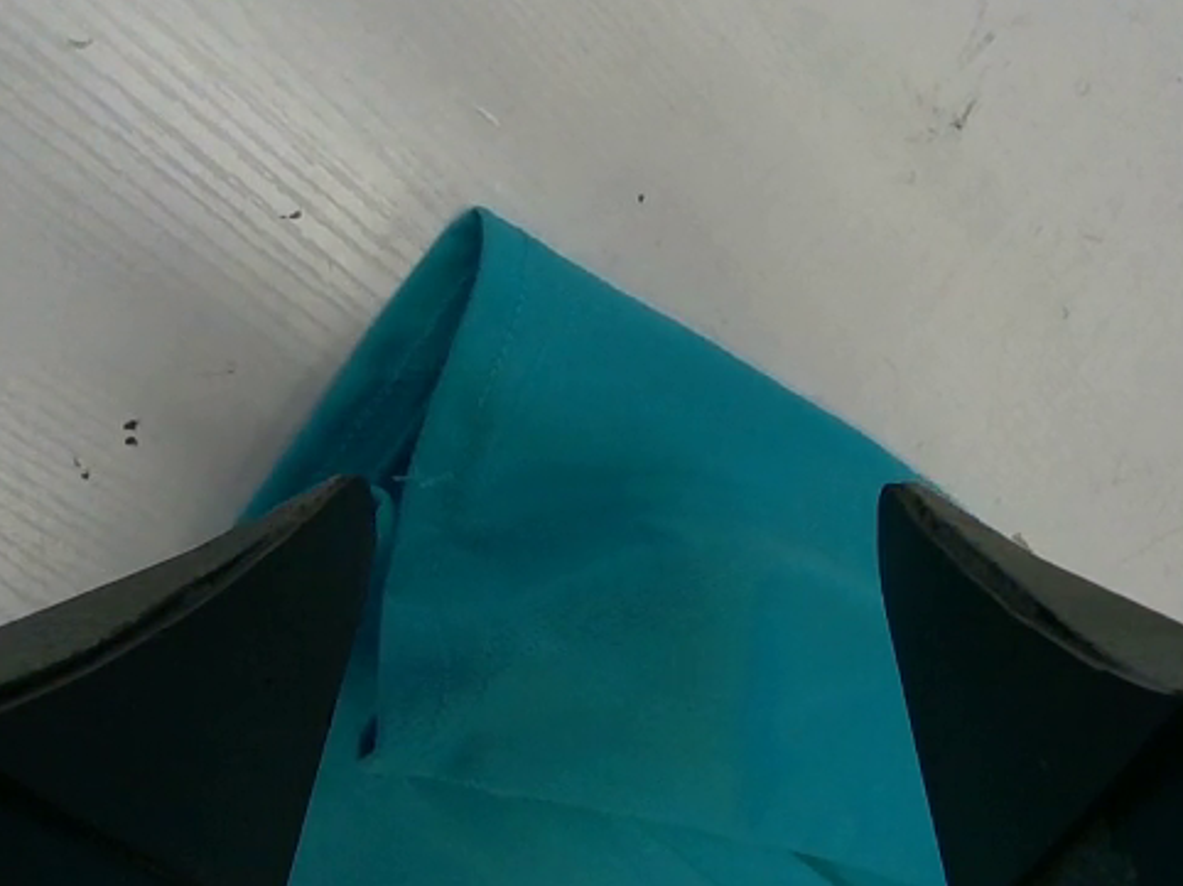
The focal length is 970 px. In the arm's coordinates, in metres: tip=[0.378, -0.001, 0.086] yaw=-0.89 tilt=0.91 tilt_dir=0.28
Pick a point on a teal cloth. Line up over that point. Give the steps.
Teal cloth: pixel (619, 742)
Going straight down, the gripper lands at: (510, 448)
Gap right in the picture ≈ 0.027 m
Gap up in the picture ≈ -0.070 m
Picture right, in the arm's axes = (cos(yaw), sin(yaw)) = (cos(-0.89), sin(-0.89)) = (0.629, -0.777)
Picture up, in the arm's axes = (-sin(yaw), cos(yaw)) = (0.777, 0.629)
Move = gap right × picture right + gap up × picture up = 0.027 × (0.629, -0.777) + (-0.070) × (0.777, 0.629) = (-0.037, -0.065) m
New position = tip + move = (0.378, -0.001) + (-0.037, -0.065) = (0.341, -0.066) m
Length of the move = √((-0.037)² + (-0.065)²) = 0.075 m
Lined up before the move (within 0.02 m)? 0.075 ≥ 0.02, so no
